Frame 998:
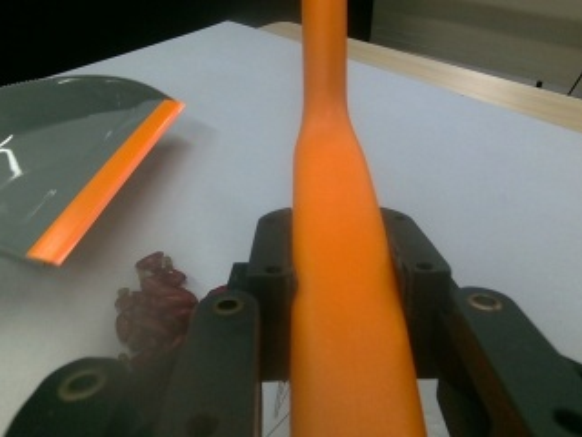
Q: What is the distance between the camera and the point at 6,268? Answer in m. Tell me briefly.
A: Estimated at 0.235 meters.
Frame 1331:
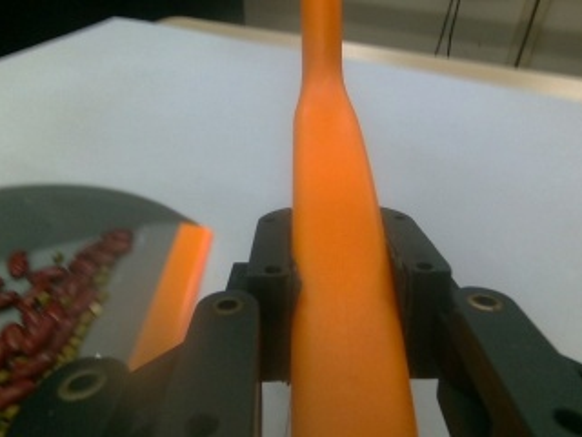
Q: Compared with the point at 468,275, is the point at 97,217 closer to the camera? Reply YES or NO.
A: NO
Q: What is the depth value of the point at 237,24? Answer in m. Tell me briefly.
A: Depth: 1.236 meters.
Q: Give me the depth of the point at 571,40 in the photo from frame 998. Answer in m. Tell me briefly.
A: 1.131 meters, roughly.
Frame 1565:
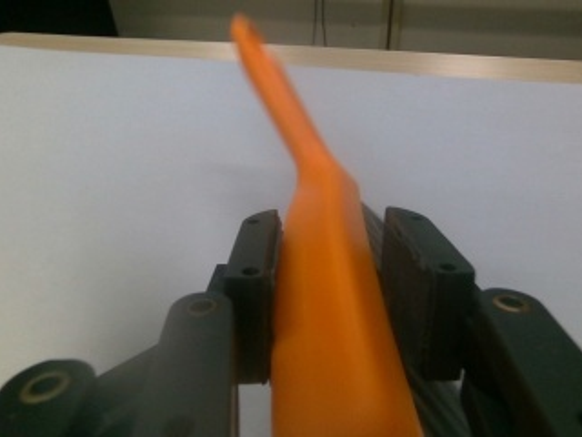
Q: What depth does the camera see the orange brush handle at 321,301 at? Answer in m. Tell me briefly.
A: Approximately 0.082 meters.
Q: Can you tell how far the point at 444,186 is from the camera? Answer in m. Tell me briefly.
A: The point at 444,186 sits about 0.220 meters away.
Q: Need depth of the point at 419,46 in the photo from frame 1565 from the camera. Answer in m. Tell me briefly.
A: Its depth is about 1.331 meters.
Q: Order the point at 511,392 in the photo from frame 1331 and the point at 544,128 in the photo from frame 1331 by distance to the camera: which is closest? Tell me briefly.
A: That's the point at 511,392 in the photo from frame 1331.
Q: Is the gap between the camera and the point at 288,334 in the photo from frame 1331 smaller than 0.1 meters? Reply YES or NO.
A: YES
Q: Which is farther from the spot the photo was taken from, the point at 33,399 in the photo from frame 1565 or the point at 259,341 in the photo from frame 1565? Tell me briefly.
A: My answer is the point at 259,341 in the photo from frame 1565.
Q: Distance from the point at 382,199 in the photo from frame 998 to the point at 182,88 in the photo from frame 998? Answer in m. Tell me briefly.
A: 0.270 meters or so.
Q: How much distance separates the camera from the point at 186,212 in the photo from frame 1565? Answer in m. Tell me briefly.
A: About 0.220 meters.
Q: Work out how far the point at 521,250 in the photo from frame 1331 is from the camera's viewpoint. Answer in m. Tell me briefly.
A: Somewhere near 0.193 meters.
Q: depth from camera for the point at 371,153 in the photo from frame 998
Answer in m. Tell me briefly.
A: About 0.292 meters.
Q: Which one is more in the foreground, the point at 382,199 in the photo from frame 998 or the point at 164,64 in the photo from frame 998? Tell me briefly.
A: The point at 382,199 in the photo from frame 998 is nearer the lens.
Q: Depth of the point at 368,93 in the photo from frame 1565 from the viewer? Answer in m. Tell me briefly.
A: It's roughly 0.305 meters from the lens.
